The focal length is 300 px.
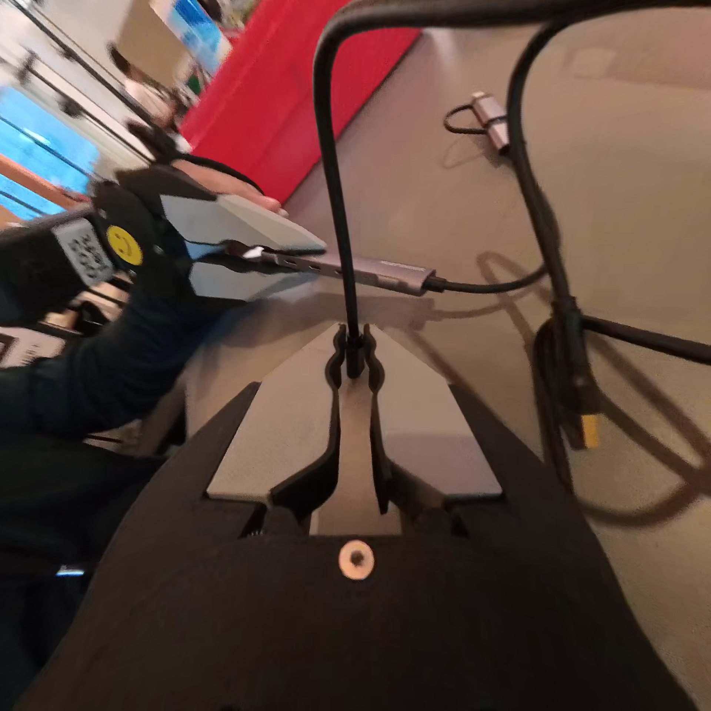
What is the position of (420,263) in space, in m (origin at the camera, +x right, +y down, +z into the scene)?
(0.043, -0.060, 0.195)

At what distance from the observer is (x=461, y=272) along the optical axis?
0.570 ft

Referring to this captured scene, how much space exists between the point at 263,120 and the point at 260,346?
0.733 ft

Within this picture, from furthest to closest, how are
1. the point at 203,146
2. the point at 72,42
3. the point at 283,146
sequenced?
the point at 72,42 > the point at 283,146 > the point at 203,146

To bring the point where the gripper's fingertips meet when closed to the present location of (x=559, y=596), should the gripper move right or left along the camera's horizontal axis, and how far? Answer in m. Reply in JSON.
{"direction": "right", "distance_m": 0.032}

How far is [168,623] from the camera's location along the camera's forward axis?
0.04 metres

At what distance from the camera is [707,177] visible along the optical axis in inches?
4.71

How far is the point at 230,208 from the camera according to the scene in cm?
16.7

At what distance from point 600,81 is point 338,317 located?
20.1 centimetres

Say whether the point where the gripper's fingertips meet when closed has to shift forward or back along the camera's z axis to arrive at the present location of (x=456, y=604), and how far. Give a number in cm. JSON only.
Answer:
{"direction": "back", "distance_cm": 10.8}

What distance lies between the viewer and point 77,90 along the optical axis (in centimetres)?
409.0

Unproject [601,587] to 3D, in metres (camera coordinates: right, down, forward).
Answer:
(0.041, 0.039, 0.050)

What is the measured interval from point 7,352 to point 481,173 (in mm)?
906

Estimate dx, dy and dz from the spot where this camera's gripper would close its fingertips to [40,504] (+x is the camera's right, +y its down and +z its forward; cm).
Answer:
(-31.0, 16.2, 14.2)

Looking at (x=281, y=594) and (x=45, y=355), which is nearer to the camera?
(x=281, y=594)

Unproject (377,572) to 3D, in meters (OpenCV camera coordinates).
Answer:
(0.004, 0.035, 0.048)

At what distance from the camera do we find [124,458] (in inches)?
15.01

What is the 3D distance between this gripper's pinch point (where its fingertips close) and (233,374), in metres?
0.18

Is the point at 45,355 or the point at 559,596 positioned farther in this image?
the point at 45,355

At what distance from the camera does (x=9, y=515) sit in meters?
0.28

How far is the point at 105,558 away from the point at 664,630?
0.14 m

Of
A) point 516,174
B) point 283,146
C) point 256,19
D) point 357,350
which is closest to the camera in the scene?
point 357,350

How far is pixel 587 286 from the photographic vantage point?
0.431 feet

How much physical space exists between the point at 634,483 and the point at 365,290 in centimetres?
17.3

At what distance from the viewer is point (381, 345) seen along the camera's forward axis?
11.6 cm

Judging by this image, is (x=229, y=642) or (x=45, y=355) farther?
(x=45, y=355)

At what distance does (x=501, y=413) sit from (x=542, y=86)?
8.23 inches
